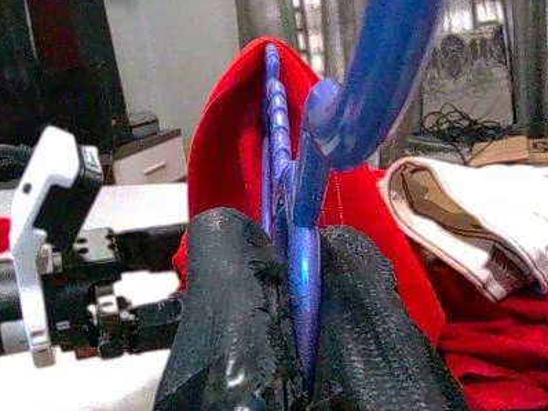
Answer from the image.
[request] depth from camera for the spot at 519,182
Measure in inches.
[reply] 14.4
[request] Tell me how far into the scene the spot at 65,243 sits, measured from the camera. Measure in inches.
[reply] 10.8
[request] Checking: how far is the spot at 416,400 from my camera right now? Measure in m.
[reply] 0.058
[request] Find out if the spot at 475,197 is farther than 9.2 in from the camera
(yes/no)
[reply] Yes.
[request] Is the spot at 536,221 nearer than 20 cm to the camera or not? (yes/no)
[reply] No.
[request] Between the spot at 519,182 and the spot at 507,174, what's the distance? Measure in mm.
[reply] 10
